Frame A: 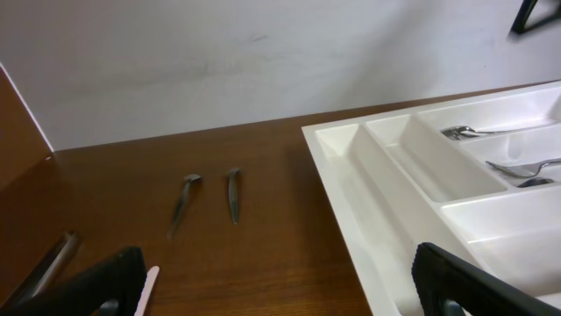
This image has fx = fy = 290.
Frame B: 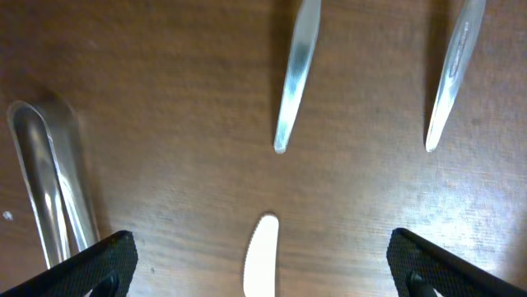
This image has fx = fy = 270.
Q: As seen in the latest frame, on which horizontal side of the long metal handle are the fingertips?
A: left
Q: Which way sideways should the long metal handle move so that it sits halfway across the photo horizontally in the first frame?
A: right
